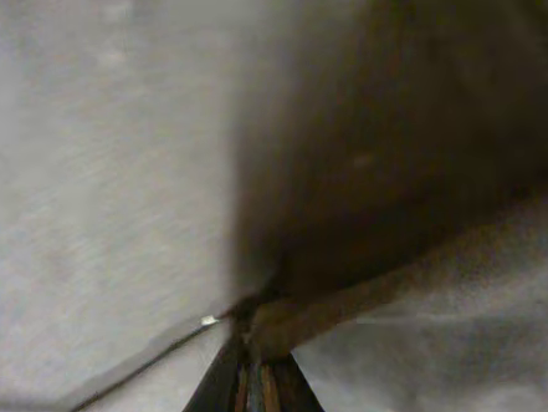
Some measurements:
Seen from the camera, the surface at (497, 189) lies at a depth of 106 mm.
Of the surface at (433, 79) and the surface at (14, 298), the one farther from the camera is the surface at (14, 298).
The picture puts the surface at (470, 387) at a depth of 136 mm.
